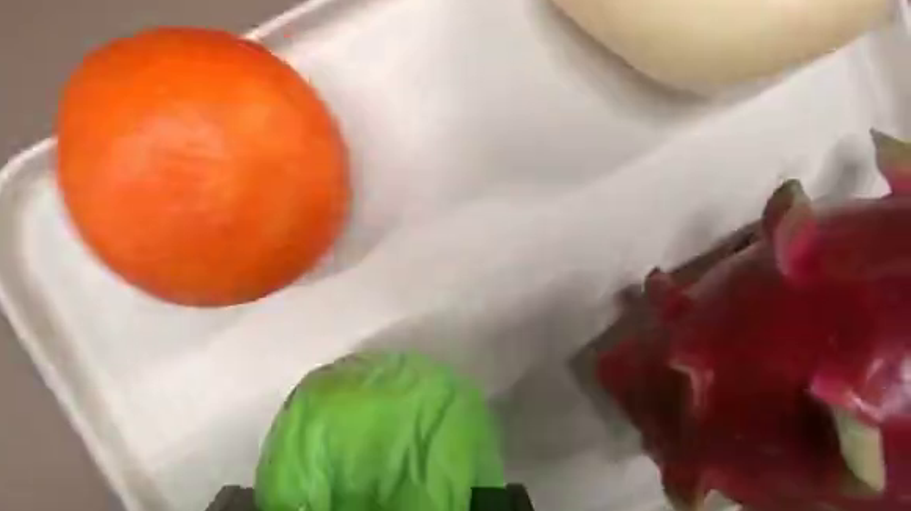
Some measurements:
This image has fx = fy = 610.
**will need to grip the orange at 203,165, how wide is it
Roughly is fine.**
3 inches

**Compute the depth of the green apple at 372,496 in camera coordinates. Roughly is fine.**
5 inches

